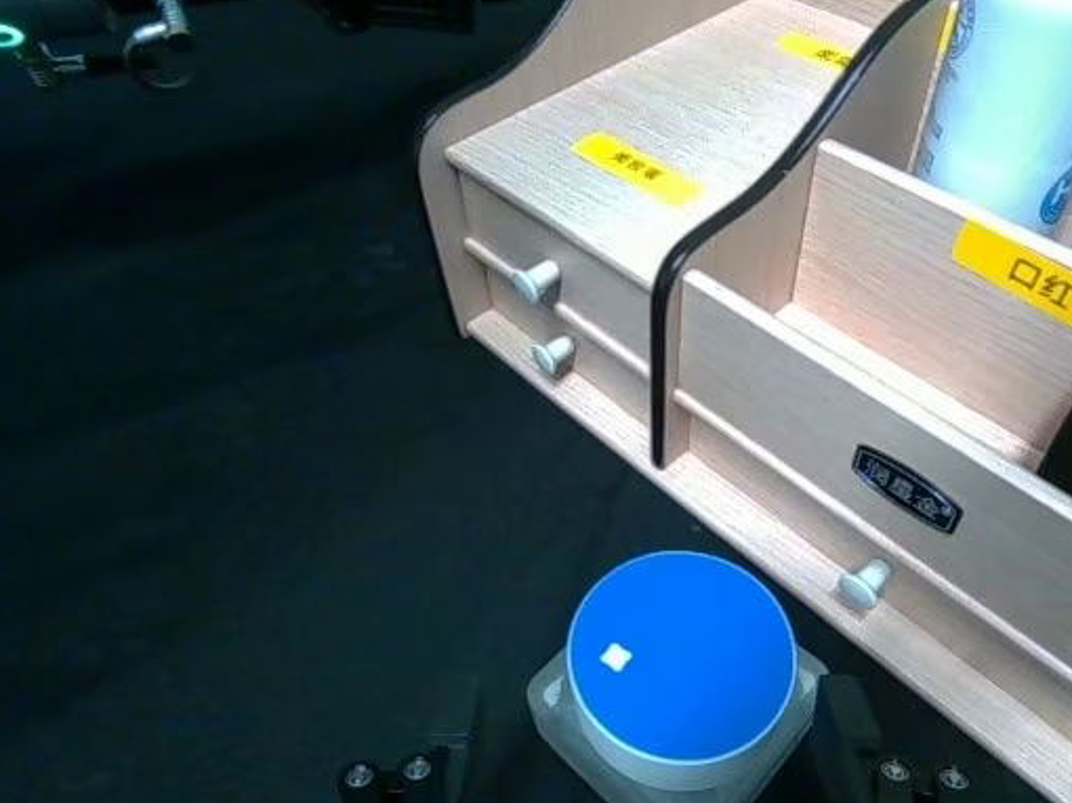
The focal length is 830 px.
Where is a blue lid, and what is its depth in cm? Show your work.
Pixel: (679, 654)
Edges: (566, 657), (795, 657)
Apparent size = 795 - 566 = 229 px
Actual size ≈ 5.3 cm
Distance = focal length · actual size / apparent size = 830 · 5.3 / 229 = 19.2 cm
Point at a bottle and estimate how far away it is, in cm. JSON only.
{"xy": [1058, 9], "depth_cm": 18.3}
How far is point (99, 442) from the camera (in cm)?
31.6
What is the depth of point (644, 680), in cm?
18.9
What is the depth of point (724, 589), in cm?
20.3
